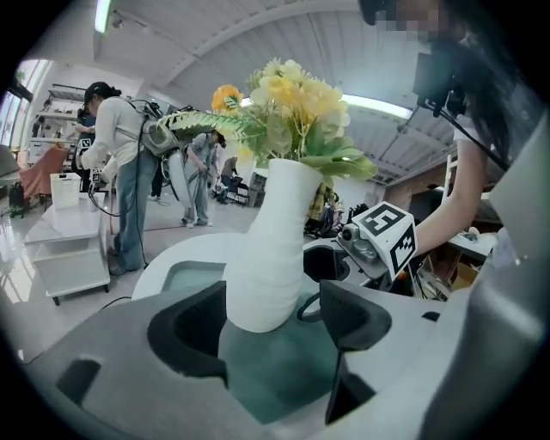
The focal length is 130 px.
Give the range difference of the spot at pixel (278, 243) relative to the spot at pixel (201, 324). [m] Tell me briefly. I'd say 0.060 m.
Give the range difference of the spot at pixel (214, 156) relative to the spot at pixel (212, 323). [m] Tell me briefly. I'd say 1.731 m.
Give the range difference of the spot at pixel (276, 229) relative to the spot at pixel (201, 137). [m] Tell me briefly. I'd say -1.325 m.
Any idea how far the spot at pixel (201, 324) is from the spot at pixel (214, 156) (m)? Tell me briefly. My estimate is 2.212 m.
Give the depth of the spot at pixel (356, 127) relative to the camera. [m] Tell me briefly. Estimated at 2.387 m.
